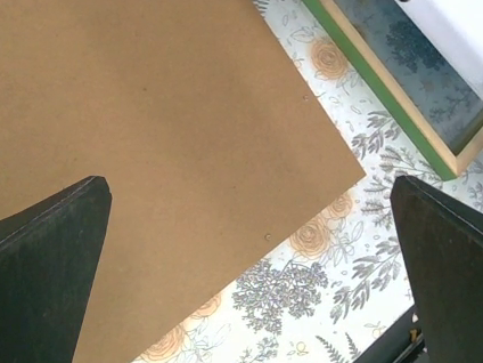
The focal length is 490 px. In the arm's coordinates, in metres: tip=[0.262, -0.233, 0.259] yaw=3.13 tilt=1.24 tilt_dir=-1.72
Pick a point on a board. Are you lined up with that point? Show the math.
Board: at (37, 34)
Spot straight below the gripper: (130, 246)
Error right in the picture ≈ -0.089 m
Error up in the picture ≈ 0.158 m
Picture right, in the arm's axes = (cos(yaw), sin(yaw)) = (cos(3.13), sin(3.13)) = (-1.000, 0.012)
Picture up, in the arm's axes = (-sin(yaw), cos(yaw)) = (-0.012, -1.000)
Move = error right × picture right + error up × picture up = -0.089 × (-1.000, 0.012) + 0.158 × (-0.012, -1.000) = (0.087, -0.159) m
New position = tip + move = (0.262, -0.233) + (0.087, -0.159) = (0.349, -0.392) m
Length of the move = √(0.087² + (-0.159)²) = 0.181 m
Lined up (within 0.02 m)? 0.181 ≥ 0.02, so no
